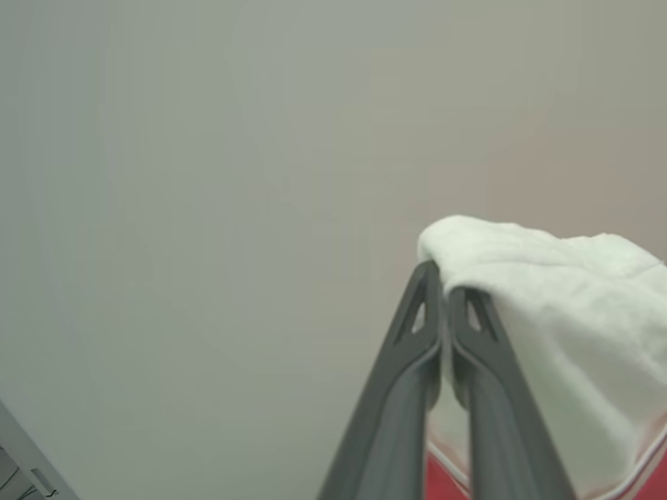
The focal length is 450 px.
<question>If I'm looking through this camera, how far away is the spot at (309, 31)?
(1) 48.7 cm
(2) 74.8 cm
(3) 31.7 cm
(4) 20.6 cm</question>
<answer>(3)</answer>
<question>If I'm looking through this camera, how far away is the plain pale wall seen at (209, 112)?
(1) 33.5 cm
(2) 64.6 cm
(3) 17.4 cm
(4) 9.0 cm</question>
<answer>(1)</answer>
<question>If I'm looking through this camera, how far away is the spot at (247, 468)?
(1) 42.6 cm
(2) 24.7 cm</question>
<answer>(1)</answer>
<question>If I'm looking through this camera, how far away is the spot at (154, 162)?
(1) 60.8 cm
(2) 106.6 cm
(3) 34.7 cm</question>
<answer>(3)</answer>
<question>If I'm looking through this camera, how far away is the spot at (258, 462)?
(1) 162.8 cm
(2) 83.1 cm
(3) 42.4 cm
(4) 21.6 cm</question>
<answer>(3)</answer>
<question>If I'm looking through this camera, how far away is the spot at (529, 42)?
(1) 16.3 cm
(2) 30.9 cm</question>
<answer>(2)</answer>
